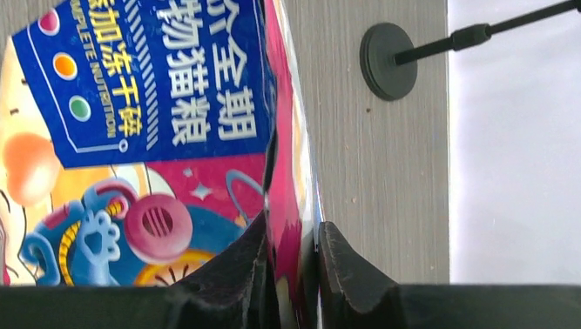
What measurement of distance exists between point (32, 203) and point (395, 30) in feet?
1.609

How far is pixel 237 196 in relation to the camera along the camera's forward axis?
16.3 centimetres

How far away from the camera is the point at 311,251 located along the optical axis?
11.5 cm

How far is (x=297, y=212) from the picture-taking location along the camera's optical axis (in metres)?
0.110

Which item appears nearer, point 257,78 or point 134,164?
point 257,78

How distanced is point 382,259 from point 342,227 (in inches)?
3.73

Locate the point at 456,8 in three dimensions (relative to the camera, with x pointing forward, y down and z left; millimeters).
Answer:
(646, -270, -288)

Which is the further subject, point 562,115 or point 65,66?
point 562,115

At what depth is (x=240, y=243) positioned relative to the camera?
11.3cm

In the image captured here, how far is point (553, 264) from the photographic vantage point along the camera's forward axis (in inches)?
20.55

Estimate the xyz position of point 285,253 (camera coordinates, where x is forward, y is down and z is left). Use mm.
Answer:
(103, 25, 1)

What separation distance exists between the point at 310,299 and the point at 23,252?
17.1 cm

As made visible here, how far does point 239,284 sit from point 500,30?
448mm

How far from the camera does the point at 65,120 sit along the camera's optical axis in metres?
0.187

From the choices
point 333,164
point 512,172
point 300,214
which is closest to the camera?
point 300,214

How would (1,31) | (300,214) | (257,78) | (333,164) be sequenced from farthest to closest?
1. (333,164)
2. (1,31)
3. (257,78)
4. (300,214)

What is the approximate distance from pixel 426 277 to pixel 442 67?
35.1 centimetres

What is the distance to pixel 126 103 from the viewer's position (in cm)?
17.6

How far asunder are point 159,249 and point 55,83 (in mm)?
93

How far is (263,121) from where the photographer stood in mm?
155

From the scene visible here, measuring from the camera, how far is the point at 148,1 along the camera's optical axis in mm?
164

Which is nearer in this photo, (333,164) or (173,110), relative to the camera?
(173,110)

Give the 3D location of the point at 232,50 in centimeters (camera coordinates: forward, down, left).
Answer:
(15.8, -4.7, 2.4)
